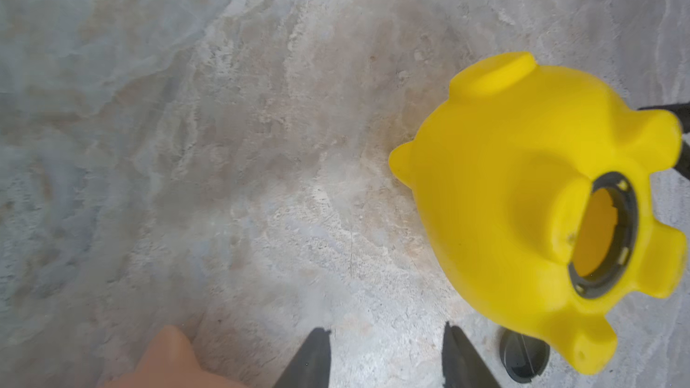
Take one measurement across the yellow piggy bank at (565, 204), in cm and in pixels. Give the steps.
True span: about 11.6 cm
Endpoints: (443, 103), (671, 291)
Apparent span = sqrt((671 - 443)^2 + (291 - 103)^2) = 296 px
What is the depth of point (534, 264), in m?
0.105
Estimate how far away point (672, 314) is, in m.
0.257
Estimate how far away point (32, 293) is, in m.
0.134
